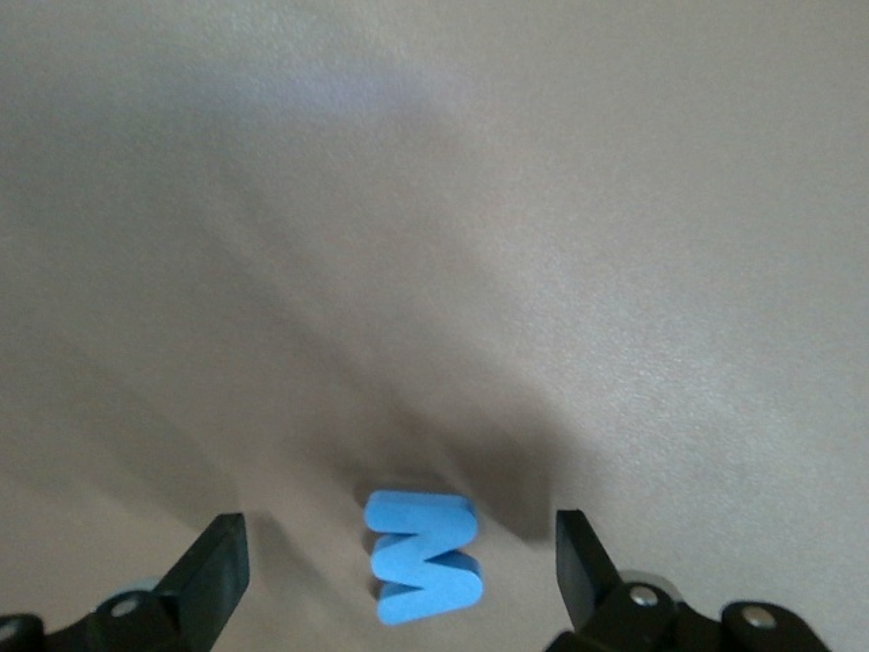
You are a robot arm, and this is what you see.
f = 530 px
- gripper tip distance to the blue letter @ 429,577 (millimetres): 21
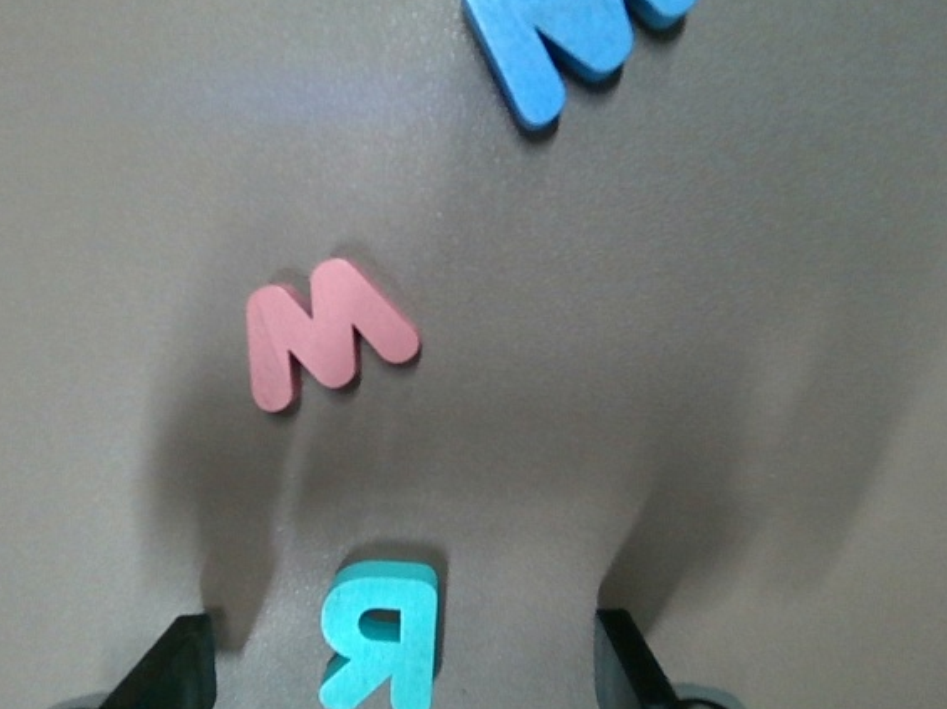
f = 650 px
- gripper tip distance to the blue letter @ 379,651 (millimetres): 23
